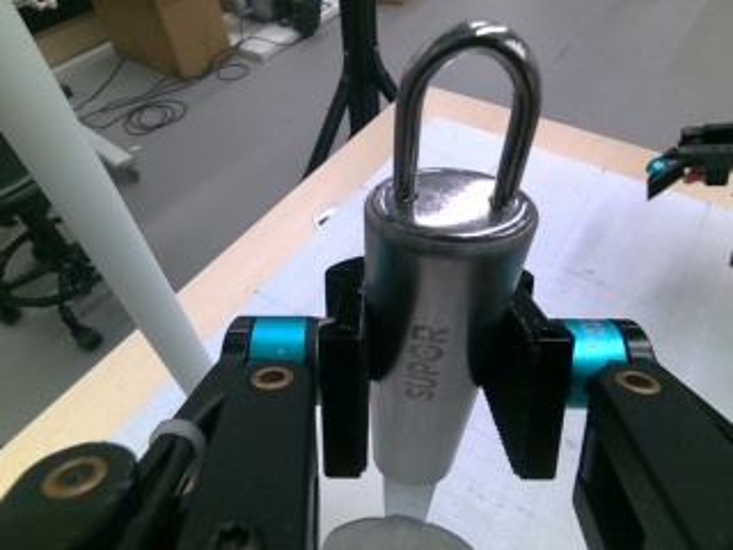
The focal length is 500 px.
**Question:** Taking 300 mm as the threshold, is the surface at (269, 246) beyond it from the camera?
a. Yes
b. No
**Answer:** a

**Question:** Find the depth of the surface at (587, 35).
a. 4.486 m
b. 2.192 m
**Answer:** b

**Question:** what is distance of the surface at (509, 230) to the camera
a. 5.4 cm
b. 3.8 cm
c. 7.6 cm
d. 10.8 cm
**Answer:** c

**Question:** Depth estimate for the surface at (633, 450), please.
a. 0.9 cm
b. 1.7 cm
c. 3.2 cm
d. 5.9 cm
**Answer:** d

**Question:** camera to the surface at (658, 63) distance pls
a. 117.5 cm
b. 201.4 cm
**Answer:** b

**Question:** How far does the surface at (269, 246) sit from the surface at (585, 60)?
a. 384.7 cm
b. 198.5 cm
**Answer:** b

